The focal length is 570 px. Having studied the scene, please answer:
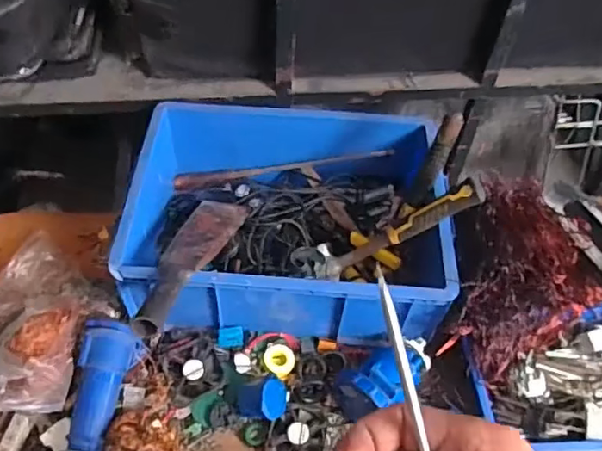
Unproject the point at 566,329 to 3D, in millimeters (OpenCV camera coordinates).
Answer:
(392, 153, 854)

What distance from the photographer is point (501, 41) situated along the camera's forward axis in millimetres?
980

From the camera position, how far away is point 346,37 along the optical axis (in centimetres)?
97.1

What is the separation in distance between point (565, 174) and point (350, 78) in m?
0.812

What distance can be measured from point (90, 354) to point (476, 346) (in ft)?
1.796

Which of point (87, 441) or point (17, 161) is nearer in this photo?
point (87, 441)

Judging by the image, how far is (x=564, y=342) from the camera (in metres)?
0.857

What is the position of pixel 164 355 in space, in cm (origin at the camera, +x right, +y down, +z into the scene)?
(-20.7, 19.7, 85.3)

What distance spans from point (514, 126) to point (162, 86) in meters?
0.951

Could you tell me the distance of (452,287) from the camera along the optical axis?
78.7 centimetres

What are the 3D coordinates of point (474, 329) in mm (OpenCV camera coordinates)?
(244, 146, 809)

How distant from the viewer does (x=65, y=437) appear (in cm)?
76.1

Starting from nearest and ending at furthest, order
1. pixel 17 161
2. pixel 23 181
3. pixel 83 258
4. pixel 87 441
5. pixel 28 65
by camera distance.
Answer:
pixel 87 441 < pixel 28 65 < pixel 83 258 < pixel 23 181 < pixel 17 161

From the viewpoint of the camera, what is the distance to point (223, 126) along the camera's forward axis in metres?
1.012

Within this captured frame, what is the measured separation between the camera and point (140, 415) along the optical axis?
799mm

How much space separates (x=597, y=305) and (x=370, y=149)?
0.436 meters

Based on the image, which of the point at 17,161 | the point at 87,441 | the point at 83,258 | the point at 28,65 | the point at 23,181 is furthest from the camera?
the point at 17,161

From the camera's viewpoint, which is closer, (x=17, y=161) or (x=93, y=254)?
(x=93, y=254)

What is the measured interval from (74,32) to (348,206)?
0.563 metres

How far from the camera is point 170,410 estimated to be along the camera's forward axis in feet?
2.760

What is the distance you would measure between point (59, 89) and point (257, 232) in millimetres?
472

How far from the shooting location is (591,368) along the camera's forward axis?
837 millimetres

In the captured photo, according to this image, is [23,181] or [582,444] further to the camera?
[23,181]
